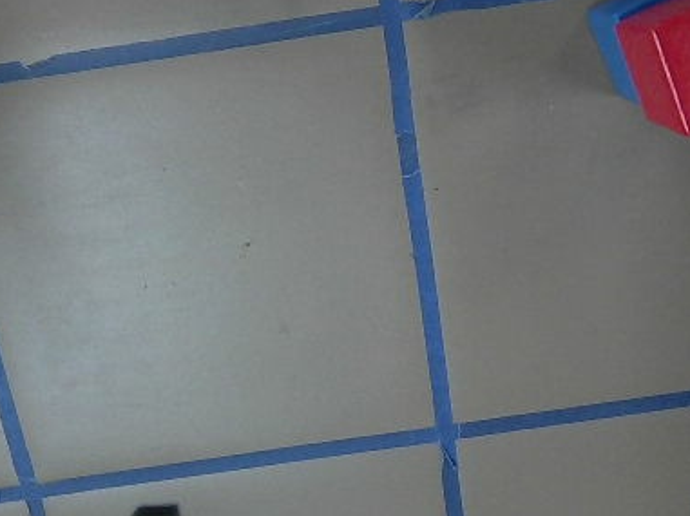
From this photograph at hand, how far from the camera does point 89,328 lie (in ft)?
1.571

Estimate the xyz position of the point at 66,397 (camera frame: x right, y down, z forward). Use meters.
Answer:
(-0.159, 0.080, 0.492)

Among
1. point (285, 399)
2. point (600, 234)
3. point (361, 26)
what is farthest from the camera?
point (285, 399)

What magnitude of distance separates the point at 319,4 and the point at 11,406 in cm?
28.7

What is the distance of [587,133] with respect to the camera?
442 mm

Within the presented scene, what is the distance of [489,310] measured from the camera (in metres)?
0.473

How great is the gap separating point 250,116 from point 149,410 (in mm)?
181

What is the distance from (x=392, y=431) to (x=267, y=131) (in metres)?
0.189

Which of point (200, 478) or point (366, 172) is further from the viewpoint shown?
point (200, 478)

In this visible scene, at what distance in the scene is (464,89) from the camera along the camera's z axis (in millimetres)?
436

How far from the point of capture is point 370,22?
1.397 ft

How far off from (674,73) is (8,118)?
12.93 inches

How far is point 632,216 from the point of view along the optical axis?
455 mm

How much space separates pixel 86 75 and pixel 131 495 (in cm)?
24.7

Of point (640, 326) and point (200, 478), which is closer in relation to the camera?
point (640, 326)

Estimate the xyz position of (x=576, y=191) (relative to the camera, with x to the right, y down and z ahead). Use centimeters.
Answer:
(12.5, -3.6, 45.2)

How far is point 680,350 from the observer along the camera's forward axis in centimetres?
47.9

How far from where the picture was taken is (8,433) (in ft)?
1.637

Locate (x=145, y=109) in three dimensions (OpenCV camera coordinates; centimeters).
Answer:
(-10.4, -7.8, 44.1)

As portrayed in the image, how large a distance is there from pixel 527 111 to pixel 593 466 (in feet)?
0.709

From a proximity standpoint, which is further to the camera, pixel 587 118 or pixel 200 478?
pixel 200 478

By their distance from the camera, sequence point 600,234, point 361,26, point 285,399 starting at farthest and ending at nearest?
point 285,399 > point 600,234 > point 361,26

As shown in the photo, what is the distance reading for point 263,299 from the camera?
472mm
